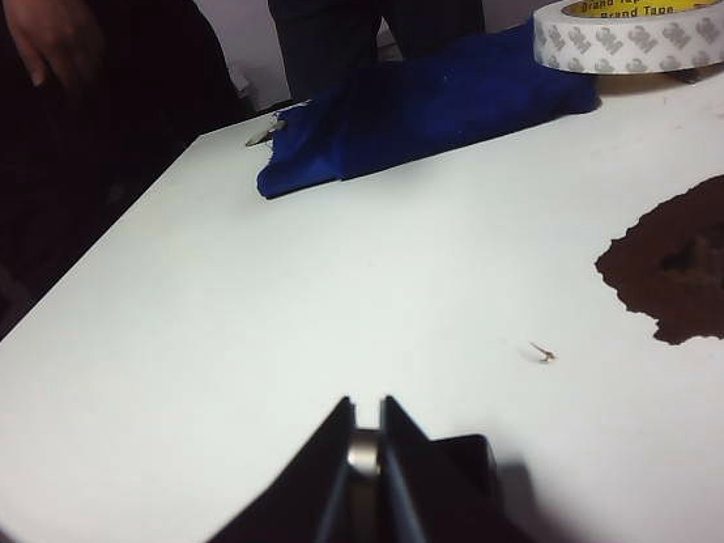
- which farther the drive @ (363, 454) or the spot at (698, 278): the spot at (698, 278)
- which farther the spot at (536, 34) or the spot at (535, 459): the spot at (536, 34)
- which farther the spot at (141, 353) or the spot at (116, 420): the spot at (141, 353)
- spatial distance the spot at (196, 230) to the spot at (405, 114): 14.7 centimetres
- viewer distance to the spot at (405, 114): 36.0 centimetres
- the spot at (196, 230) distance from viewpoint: 36.6 centimetres
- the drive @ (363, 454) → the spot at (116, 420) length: 17.7 centimetres
